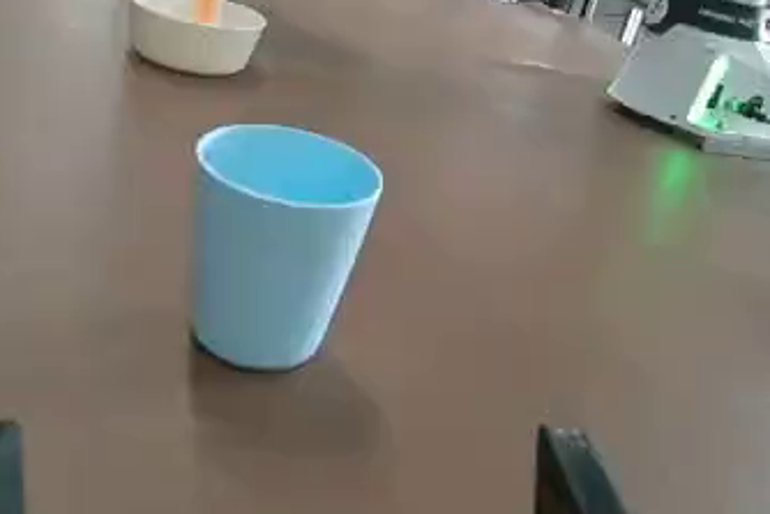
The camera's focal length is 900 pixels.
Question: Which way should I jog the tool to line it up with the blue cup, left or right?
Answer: Left

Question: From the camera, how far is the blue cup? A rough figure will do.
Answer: Around 352mm

